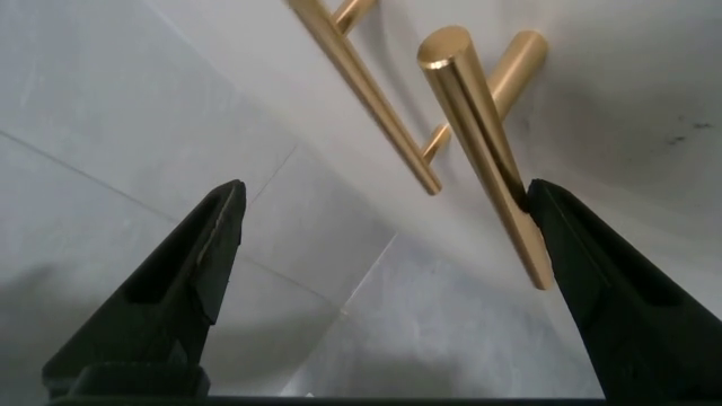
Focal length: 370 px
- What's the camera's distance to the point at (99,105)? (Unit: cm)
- about 36.9 cm
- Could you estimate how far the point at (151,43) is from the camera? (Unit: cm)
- about 36.9 cm
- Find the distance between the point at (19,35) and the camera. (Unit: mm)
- about 317 mm
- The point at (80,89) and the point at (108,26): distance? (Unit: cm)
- about 6.7 cm
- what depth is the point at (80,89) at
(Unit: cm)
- about 35.5 cm
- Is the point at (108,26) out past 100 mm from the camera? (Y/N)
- Y
